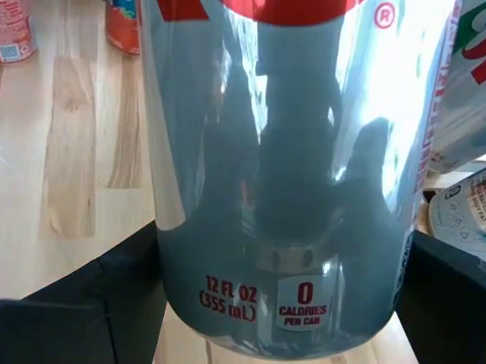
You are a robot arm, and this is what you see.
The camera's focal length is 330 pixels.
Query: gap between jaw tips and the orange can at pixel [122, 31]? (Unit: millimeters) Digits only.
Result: 357
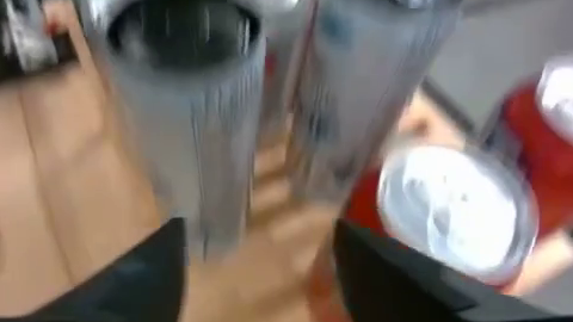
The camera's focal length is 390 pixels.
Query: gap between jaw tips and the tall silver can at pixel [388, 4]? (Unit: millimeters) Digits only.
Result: 103
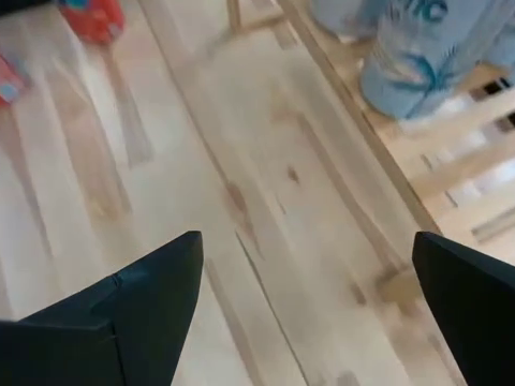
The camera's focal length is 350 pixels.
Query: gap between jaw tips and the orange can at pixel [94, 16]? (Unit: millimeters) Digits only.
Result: 435
